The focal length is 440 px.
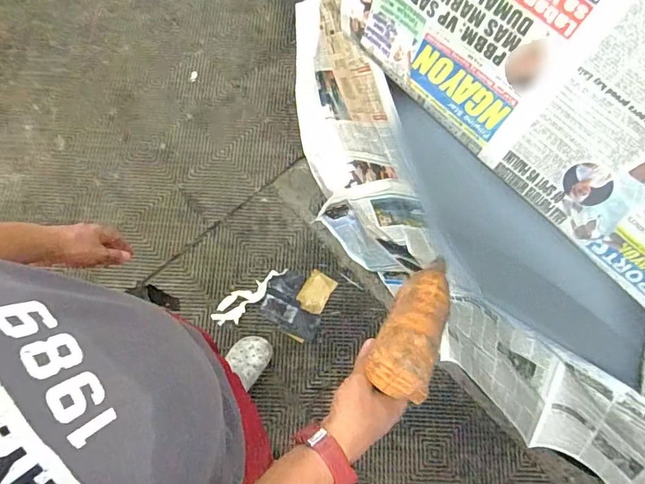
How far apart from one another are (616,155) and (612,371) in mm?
339

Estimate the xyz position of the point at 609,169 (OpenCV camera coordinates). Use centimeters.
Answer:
(29.7, -7.4, 45.4)

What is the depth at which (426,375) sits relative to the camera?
45.0cm

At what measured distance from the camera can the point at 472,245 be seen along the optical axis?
0.688m

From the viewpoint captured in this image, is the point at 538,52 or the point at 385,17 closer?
the point at 538,52

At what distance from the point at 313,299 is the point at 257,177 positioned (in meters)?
0.492

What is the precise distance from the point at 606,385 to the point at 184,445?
59.8 cm

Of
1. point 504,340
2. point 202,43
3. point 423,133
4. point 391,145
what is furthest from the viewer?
point 202,43

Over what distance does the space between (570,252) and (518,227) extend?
71 millimetres

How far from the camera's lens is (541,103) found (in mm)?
472

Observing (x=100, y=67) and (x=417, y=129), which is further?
(x=100, y=67)

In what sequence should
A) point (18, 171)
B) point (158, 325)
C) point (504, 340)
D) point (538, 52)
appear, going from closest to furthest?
point (158, 325) < point (538, 52) < point (504, 340) < point (18, 171)

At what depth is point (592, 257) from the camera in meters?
0.512

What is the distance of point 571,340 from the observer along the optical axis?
2.139ft

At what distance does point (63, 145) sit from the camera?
163.1cm

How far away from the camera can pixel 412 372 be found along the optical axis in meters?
0.450

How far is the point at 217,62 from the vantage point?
176.2 centimetres

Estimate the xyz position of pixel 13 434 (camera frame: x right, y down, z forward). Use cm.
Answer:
(-15.9, 9.9, 23.0)

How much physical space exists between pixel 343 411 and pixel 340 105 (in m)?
0.527

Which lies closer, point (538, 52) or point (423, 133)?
point (538, 52)

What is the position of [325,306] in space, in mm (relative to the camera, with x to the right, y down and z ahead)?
(11, 210, 1451)

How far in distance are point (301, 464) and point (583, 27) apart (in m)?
0.495

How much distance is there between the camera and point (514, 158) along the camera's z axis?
52.0 centimetres
